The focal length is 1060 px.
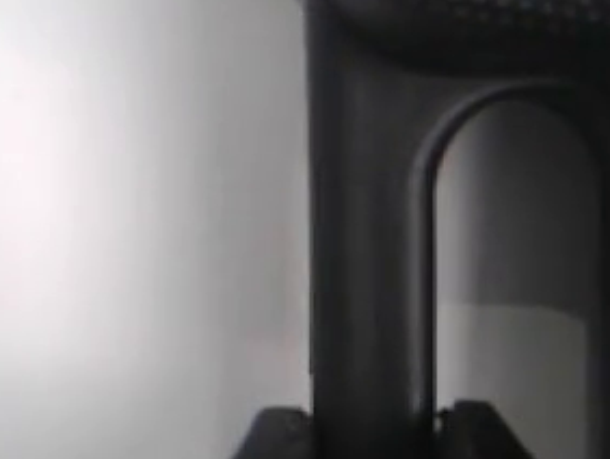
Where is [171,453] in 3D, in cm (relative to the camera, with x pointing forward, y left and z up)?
(15.8, 2.0, -3.3)

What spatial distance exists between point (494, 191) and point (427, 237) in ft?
0.136

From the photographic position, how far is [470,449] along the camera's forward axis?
103mm

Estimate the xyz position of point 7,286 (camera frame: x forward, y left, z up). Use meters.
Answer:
(0.158, 0.043, -0.008)

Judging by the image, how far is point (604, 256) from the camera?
0.459ft

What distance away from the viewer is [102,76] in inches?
6.17

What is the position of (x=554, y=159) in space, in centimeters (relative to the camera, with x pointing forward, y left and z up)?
(15.6, -3.7, 1.0)

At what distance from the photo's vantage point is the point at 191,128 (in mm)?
157

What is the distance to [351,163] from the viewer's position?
0.381 ft

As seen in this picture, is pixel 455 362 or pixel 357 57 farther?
pixel 455 362

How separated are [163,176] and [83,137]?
0.013 m

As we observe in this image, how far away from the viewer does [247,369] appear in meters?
0.158

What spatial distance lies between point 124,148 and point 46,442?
4.5cm

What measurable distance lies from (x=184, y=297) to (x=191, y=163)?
20 millimetres

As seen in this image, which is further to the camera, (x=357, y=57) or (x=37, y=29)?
(x=37, y=29)

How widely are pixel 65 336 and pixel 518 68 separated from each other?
8.1cm

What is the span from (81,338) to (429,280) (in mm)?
62

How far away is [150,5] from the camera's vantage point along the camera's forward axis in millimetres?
156

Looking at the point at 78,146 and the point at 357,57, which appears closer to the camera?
the point at 357,57

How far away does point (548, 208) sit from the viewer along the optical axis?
0.156 metres

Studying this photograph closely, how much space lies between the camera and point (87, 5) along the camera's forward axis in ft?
0.513
